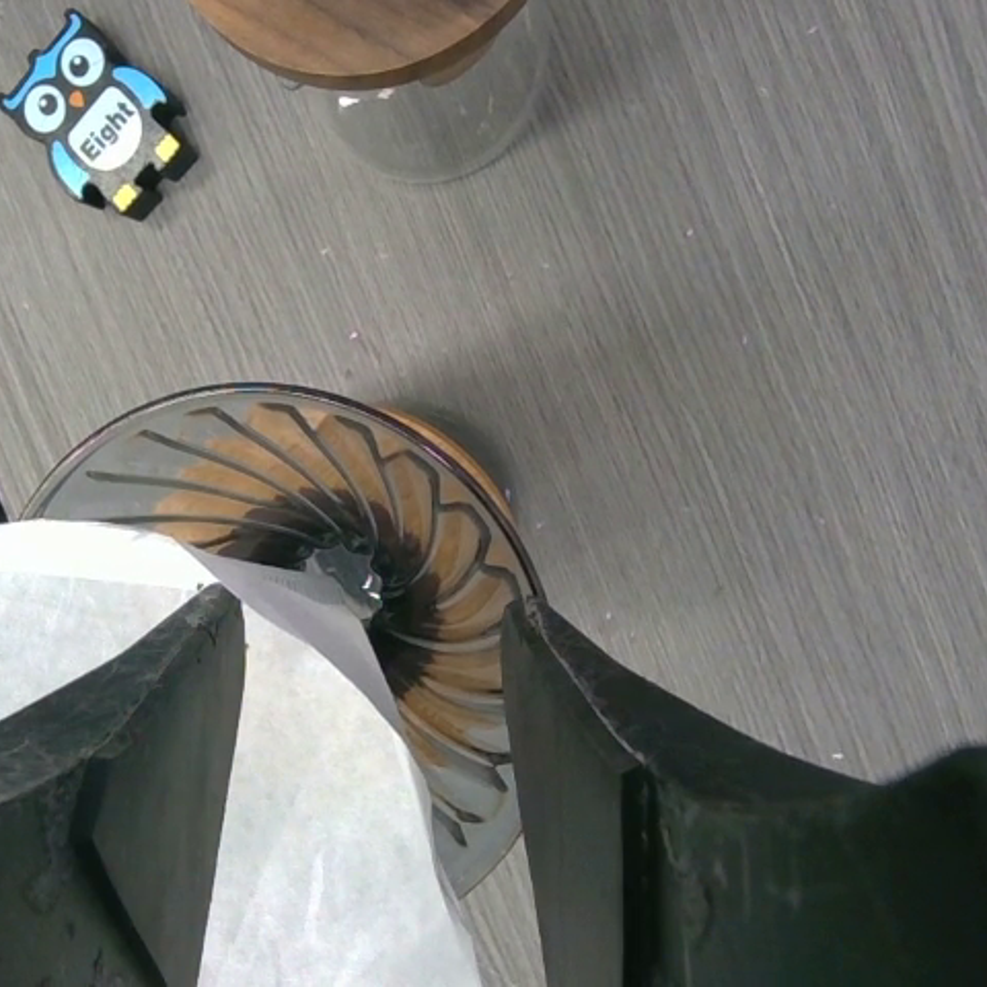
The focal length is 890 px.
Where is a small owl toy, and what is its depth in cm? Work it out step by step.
Position in the image: (87, 103)
Endpoints: (29, 60), (158, 180)
Size in pixels = √((158 - 29)² + (180 - 60)²) = 176 px
Actual size ≈ 6.7 cm
Distance = focal length · actual size / size in pixels = 890 · 6.7 / 176 = 33.9 cm
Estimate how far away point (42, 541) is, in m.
0.133
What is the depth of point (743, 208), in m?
0.323
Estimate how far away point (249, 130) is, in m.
0.348
